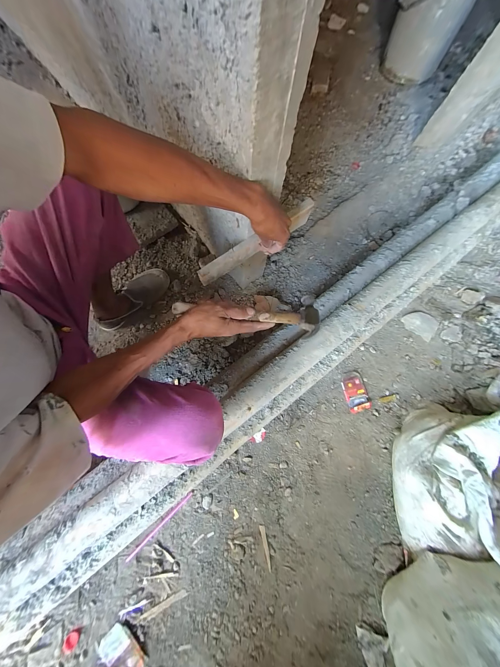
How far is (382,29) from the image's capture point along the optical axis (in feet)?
3.827

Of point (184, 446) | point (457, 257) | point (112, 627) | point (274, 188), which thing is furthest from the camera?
point (457, 257)

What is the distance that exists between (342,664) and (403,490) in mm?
462

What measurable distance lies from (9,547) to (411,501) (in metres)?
1.004

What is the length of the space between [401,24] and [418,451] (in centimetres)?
174.0

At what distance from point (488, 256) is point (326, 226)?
0.692m

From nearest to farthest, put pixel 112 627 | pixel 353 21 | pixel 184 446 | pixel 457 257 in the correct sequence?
pixel 184 446, pixel 112 627, pixel 457 257, pixel 353 21

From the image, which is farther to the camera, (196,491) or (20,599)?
(196,491)

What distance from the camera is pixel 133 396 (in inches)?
15.17

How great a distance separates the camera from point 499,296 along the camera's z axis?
86.8 centimetres

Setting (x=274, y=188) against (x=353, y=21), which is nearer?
(x=274, y=188)

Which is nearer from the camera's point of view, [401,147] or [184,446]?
[184,446]

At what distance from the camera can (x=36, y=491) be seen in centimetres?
25.6

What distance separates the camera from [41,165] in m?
0.203

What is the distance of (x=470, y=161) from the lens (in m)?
0.942

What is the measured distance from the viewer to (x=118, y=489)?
48.4cm

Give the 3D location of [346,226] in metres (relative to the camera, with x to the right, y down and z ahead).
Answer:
(0.392, -0.435, 0.892)

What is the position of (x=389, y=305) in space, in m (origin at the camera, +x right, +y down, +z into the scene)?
(0.425, -0.085, 0.667)

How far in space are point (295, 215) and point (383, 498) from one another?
864 millimetres

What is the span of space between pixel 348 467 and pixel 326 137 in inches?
53.58

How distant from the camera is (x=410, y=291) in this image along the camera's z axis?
68.4 cm

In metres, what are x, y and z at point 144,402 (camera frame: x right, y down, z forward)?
(-0.179, 0.117, 0.372)

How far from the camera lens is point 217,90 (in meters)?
0.282
